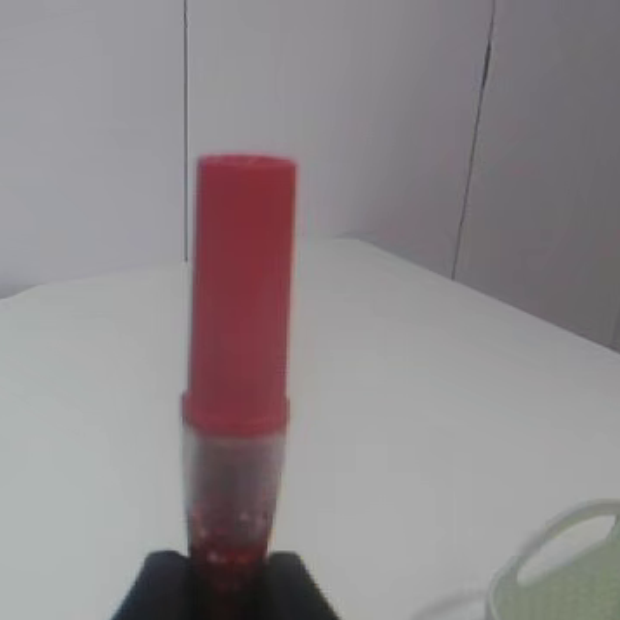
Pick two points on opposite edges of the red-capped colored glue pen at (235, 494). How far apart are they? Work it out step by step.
Real span ≈ 1.2 cm
Edge pixels: (187, 493), (275, 496)
Span in the image = √((275 − 187)² + (496 − 493)²) = 88 px
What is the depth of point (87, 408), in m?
0.634
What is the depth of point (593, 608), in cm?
37.9
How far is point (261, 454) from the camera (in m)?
0.105
